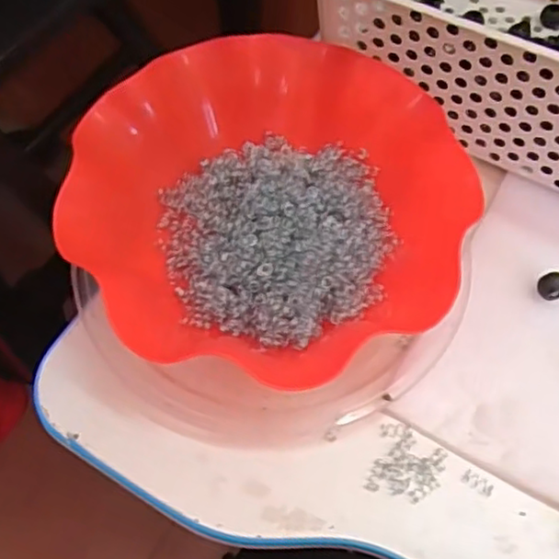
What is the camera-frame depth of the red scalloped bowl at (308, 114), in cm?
38.2
